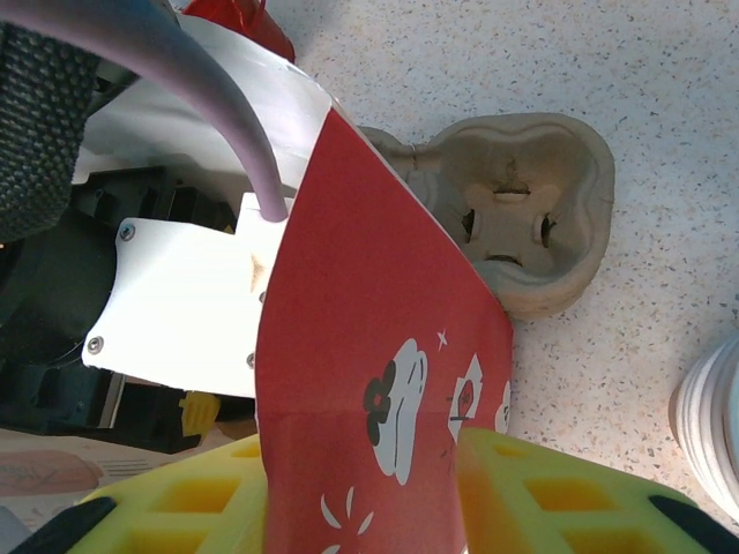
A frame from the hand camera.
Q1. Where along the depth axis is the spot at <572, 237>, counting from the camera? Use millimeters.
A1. 235 mm

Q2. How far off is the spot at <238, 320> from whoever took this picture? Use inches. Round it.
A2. 6 in

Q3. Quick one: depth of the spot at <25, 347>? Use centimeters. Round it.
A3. 14 cm

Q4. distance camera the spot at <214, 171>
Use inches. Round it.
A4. 7 in

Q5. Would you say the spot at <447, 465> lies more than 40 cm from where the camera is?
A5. no

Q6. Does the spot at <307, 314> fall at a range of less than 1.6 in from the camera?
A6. no

